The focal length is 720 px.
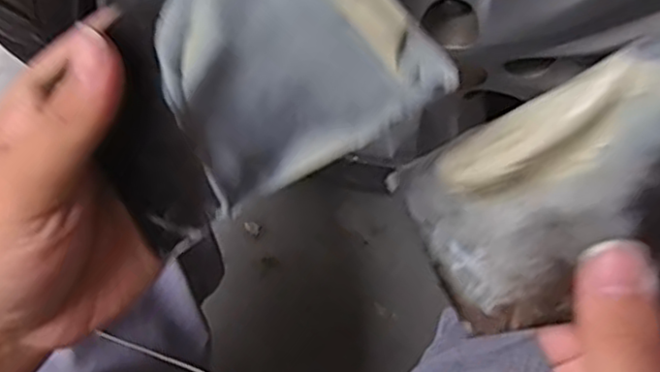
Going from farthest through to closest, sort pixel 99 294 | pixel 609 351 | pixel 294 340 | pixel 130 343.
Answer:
pixel 294 340, pixel 130 343, pixel 99 294, pixel 609 351

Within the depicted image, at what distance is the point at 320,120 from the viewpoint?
0.701 feet

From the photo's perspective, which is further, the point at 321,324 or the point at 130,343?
the point at 321,324

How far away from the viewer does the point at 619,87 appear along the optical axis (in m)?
0.214

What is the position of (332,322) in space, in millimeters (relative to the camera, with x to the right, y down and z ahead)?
(0, 147, 781)

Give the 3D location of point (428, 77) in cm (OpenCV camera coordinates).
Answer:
(2.6, -3.0, 20.0)

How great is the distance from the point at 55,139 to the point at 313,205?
577mm

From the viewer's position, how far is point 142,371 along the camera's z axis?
45.8 centimetres

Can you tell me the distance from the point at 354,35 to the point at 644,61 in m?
0.081

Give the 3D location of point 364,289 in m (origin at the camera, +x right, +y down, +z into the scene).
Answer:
(0.035, 0.111, 0.783)

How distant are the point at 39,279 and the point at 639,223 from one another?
0.188 metres

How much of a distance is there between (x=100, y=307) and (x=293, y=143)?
3.92 inches

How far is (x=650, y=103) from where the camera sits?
211 millimetres

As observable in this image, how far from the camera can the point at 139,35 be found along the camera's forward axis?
209 millimetres

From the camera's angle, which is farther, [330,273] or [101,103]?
[330,273]

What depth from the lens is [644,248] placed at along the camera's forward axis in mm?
228

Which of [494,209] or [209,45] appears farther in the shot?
[494,209]

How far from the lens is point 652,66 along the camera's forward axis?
0.208 meters

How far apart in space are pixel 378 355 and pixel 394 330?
31mm

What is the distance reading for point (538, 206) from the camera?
255 mm

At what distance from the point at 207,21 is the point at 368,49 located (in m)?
0.047

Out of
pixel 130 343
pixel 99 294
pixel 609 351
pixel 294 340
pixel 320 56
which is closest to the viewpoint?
pixel 320 56

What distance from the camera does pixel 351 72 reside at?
20.2 cm
